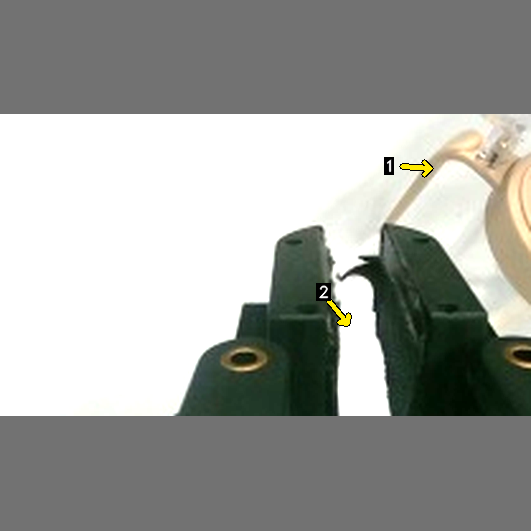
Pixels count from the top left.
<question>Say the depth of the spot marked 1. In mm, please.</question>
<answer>223</answer>
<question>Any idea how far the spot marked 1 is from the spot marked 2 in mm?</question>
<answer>79</answer>
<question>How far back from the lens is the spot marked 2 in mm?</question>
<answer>254</answer>
